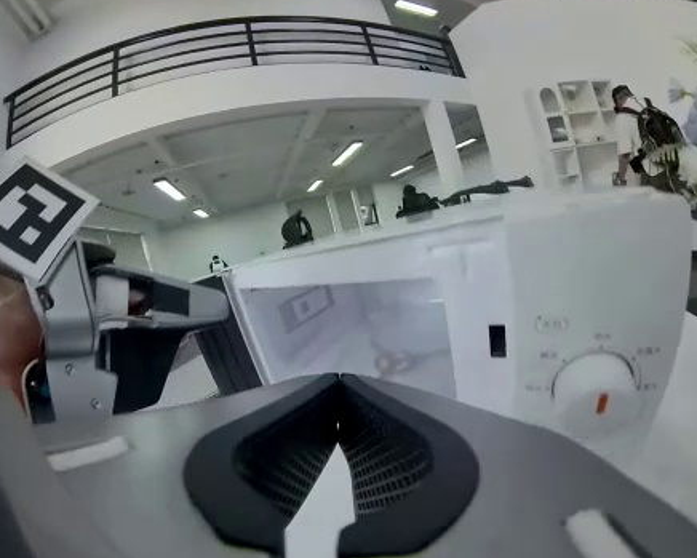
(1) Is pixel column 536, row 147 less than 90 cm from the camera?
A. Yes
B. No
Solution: B. No
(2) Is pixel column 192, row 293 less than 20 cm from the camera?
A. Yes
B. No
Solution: A. Yes
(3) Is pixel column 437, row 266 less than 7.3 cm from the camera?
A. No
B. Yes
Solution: A. No
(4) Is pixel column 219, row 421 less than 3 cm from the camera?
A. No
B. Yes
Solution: A. No
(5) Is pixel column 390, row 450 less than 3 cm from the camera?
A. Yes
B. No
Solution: B. No
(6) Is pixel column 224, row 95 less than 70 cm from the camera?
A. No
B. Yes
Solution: A. No
